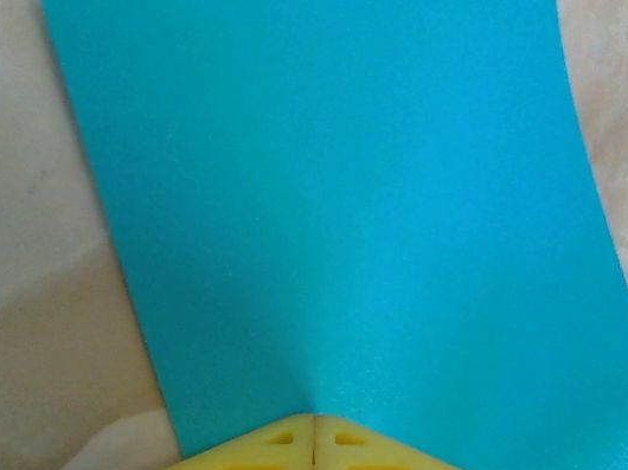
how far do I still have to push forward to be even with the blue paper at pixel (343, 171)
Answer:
Approximately 0.8 centimeters.
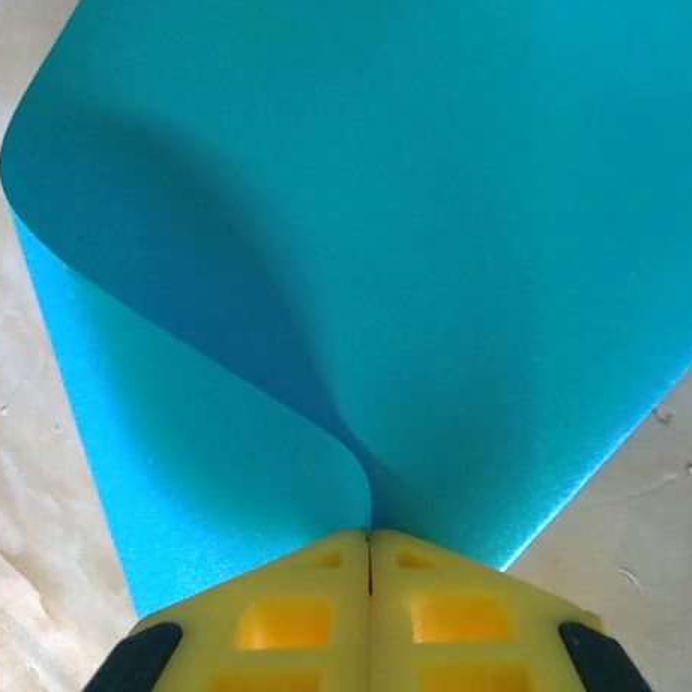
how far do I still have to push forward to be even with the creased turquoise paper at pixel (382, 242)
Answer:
Approximately 1.0 centimeters.
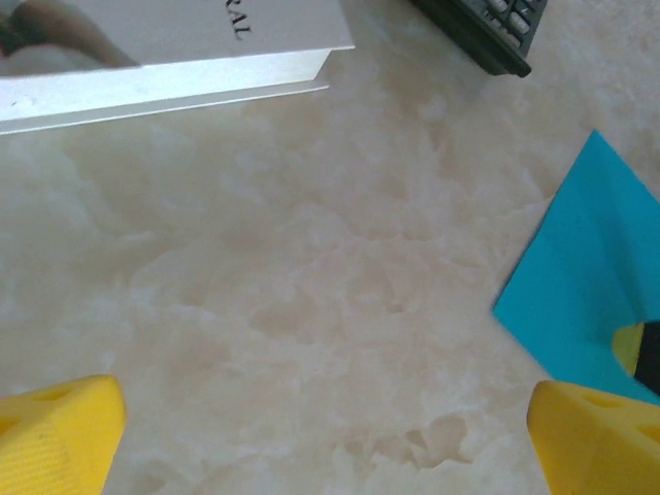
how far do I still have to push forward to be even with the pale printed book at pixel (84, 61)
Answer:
Approximately 10.1 centimeters.
